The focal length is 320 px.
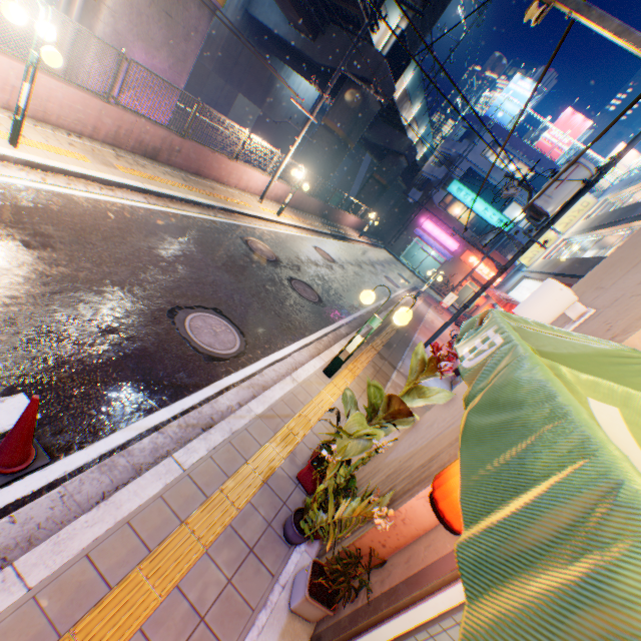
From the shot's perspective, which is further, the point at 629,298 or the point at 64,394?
the point at 64,394

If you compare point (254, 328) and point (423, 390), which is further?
point (254, 328)

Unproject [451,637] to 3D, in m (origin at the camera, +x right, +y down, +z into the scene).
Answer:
(0.99, 2.41, 2.44)

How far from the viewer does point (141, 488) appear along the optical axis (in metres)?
3.05

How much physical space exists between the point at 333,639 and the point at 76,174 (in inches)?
347

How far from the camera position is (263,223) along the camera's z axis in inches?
527

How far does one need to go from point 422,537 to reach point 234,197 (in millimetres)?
12937

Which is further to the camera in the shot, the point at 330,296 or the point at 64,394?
the point at 330,296

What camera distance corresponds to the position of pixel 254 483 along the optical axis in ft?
12.5

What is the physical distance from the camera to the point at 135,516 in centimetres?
285

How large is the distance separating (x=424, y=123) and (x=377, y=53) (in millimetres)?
15548

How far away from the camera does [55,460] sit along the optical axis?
9.78 feet

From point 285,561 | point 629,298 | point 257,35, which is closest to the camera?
point 629,298

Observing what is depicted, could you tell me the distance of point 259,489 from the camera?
3.81 metres

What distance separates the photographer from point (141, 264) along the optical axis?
239 inches

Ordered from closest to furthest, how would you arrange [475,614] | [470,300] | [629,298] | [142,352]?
[475,614], [629,298], [142,352], [470,300]

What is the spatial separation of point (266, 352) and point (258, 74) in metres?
26.3

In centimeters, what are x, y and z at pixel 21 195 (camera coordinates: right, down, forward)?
(-508, -212, 545)

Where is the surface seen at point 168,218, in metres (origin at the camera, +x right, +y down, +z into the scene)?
(-3.91, -2.62, 8.26)

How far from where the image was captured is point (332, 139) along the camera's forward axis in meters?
20.2

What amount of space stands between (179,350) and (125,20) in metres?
9.60

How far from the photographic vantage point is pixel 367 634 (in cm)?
248

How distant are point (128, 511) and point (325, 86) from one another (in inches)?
961
